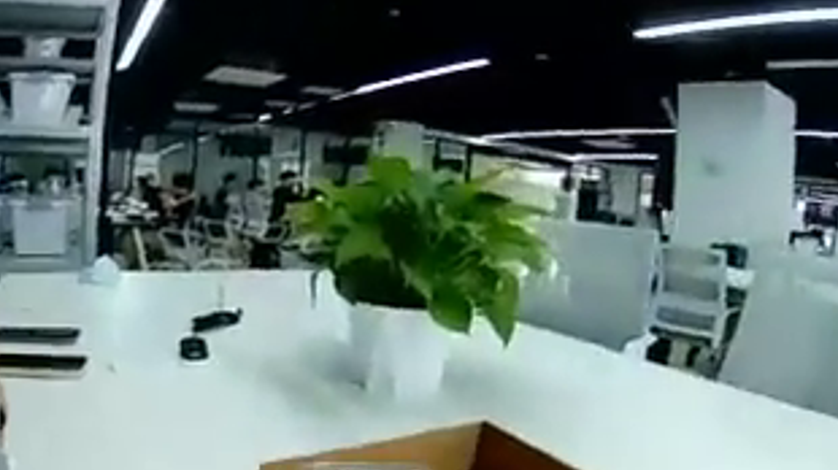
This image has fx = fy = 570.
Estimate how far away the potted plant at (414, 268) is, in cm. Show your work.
Actual span: about 28.1 cm
Opposite edges: (347, 299), (534, 215)
Span in pixels = sqrt((534 - 347)^2 + (299 - 215)^2) = 205 px
Depth = focal length * actual span / span in pixels = 570 * 28.1 / 205 = 78.1 cm
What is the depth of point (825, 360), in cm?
71.7
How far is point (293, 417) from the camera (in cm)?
68.3
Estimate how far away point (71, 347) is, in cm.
86.4
